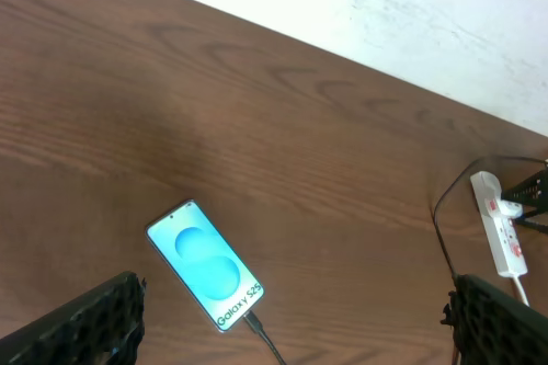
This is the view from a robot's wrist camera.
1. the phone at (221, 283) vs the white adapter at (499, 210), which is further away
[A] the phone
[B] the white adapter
B
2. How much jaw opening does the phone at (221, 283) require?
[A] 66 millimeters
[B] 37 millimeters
A
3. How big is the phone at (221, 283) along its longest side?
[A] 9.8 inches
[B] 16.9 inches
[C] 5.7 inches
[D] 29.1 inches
C
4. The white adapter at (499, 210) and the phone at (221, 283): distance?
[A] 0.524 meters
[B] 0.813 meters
A
